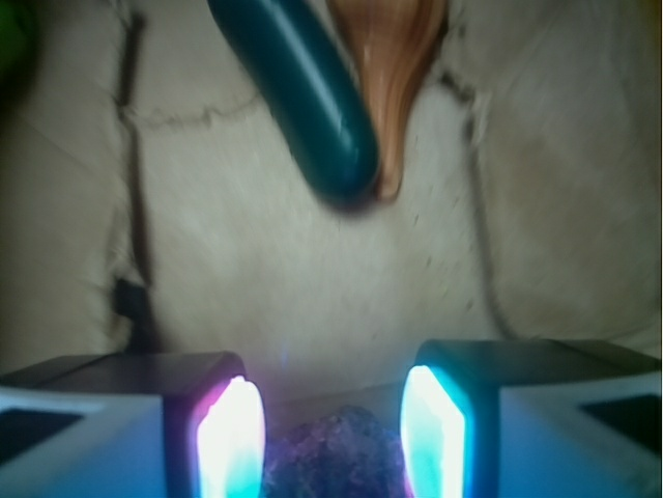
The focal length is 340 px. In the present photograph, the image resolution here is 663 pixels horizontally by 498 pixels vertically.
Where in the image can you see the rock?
(334, 457)

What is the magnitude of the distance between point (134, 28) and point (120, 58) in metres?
0.012

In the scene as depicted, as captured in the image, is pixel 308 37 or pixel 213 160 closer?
pixel 308 37

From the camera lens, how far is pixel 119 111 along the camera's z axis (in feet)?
0.347

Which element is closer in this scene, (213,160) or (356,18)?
(356,18)

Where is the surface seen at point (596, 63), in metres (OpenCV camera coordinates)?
(0.088, -0.059, 0.096)

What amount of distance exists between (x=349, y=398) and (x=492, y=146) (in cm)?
8.4

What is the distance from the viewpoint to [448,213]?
9.8 cm

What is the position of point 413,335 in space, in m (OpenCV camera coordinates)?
(0.028, 0.023, 0.097)

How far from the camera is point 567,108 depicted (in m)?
0.096

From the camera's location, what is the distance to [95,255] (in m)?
0.103

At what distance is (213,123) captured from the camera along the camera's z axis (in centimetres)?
10.5

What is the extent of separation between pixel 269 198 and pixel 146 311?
0.167ft

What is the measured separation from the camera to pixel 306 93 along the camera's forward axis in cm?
8.5

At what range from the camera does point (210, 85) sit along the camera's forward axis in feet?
0.346

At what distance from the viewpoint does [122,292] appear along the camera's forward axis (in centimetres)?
10.0

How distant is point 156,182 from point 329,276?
0.061m
